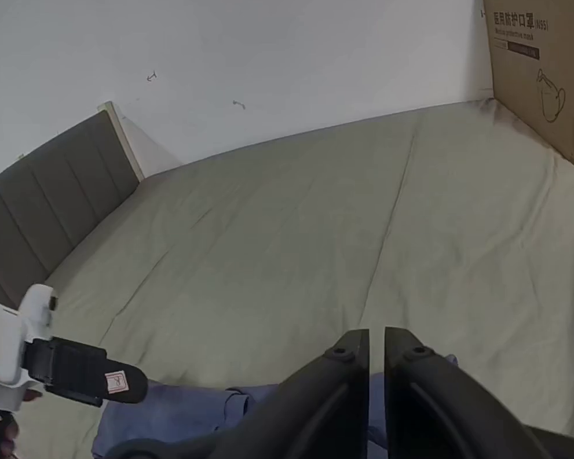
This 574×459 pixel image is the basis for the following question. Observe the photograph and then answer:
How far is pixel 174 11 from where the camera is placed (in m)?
1.021

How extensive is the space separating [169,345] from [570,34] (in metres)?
0.892

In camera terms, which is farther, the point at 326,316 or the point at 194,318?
the point at 194,318

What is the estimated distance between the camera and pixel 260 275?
55.6cm

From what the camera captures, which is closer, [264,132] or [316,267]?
[316,267]

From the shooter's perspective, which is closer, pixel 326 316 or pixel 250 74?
pixel 326 316

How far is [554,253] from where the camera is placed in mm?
347

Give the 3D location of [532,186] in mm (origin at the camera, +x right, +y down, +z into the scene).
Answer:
(439, -72, 476)

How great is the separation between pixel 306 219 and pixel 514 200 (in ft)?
1.297

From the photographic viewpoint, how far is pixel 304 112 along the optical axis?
1.148m

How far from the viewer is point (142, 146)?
1.388 metres

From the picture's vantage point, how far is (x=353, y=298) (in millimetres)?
438

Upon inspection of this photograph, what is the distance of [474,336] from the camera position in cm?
31.8

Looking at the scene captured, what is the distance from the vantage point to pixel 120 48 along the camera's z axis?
3.755 ft

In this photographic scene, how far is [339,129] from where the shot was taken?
41.97 inches

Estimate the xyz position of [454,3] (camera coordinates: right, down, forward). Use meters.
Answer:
(0.508, -0.744, 0.796)

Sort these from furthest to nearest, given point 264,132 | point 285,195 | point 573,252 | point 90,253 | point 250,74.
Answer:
point 264,132
point 250,74
point 90,253
point 285,195
point 573,252

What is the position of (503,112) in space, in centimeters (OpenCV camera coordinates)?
(63.5, -35.0, 78.6)

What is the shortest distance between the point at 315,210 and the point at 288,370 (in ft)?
1.172

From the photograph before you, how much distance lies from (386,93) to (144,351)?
3.397ft

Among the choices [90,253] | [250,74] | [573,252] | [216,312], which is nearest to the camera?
[573,252]

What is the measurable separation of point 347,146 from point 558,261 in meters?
0.677

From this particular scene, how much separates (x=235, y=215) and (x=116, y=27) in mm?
1032
